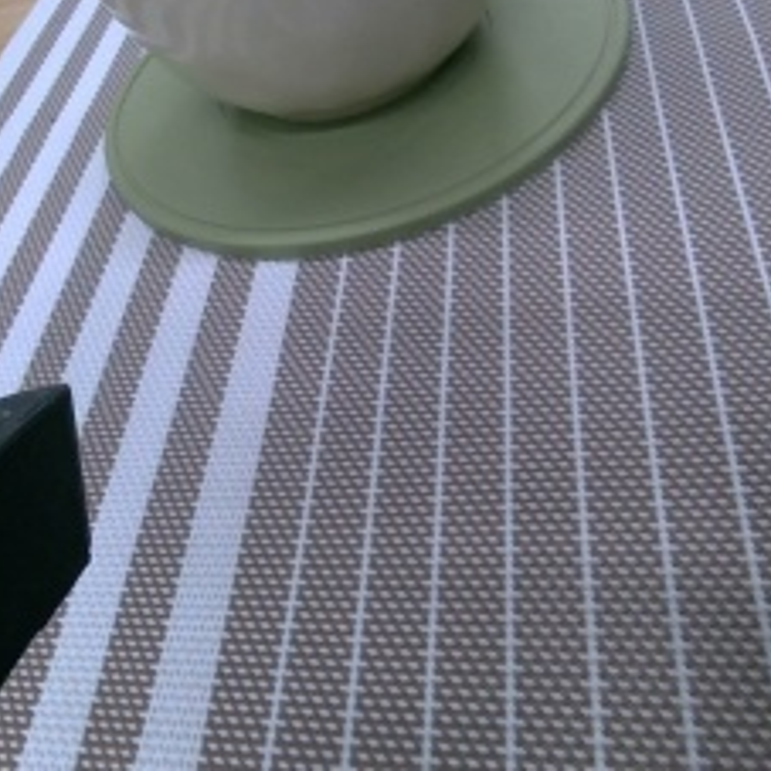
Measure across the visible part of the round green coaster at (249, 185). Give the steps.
Real size: about 14.3 cm
Edge pixels: (119, 192), (626, 49)
Size in pixels = sqrt((626 - 119)^2 + (192 - 49)^2) = 527 px
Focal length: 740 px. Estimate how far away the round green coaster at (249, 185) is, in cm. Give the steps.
Depth = focal length * real size / size in pixels = 740 * 14.3 / 527 = 20.1 cm
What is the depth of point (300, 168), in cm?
19.6
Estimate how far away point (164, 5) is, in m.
0.158
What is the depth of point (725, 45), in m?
0.190
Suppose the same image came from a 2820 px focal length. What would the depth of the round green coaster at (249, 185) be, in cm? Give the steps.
Depth = focal length * real size / size in pixels = 2820 * 14.3 / 527 = 76.5 cm
